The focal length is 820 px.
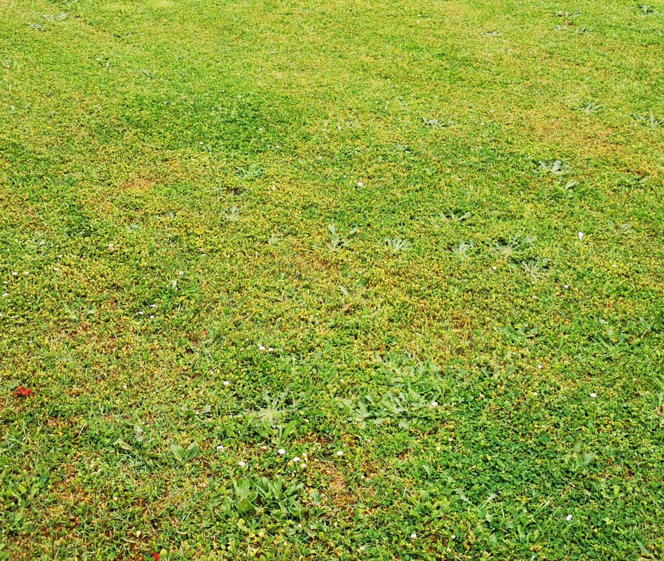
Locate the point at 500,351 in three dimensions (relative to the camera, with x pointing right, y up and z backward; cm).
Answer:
(75, -31, -363)

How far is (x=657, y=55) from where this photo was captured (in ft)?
21.2

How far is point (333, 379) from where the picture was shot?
3.50 metres

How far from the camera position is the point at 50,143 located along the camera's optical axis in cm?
525

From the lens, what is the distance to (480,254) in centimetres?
425

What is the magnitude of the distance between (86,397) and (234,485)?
785mm

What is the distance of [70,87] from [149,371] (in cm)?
314

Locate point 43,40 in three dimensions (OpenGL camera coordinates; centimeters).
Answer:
(-232, 194, -667)

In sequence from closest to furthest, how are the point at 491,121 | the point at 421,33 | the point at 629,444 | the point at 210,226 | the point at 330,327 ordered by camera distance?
1. the point at 629,444
2. the point at 330,327
3. the point at 210,226
4. the point at 491,121
5. the point at 421,33

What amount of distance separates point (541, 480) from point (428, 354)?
2.59ft

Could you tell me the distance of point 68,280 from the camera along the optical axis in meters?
4.08

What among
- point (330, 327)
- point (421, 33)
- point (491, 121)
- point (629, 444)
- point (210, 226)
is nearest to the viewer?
point (629, 444)

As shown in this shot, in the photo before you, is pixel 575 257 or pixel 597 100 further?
pixel 597 100

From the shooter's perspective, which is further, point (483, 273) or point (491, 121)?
point (491, 121)

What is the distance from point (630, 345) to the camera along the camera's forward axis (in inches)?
143

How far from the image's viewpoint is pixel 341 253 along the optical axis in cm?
427

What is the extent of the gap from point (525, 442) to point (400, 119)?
2.92 meters

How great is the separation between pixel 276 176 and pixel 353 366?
1.74 metres

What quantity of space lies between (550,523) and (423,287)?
1437 mm

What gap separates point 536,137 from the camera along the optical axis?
5.30 m

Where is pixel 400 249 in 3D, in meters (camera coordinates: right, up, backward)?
(0.36, 0.17, -4.30)

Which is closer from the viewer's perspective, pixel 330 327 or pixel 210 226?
pixel 330 327

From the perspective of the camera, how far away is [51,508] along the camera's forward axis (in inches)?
118
